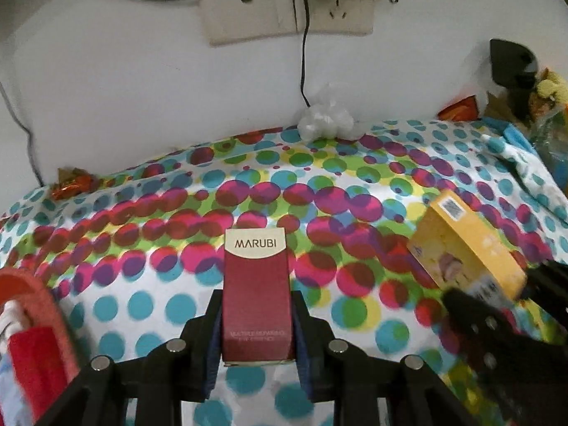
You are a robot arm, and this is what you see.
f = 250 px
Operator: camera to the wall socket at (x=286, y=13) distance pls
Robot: Maybe 6.7 in.
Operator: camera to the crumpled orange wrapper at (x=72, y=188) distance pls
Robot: Maybe 10.6 in.
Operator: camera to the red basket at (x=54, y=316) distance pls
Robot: Maybe 5.2 in.
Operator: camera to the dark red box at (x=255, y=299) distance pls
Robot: Maybe 4.0 in.
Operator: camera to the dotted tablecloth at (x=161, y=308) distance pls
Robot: Maybe 6.7 in.
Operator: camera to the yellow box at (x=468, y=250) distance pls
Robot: Maybe 4.4 in.
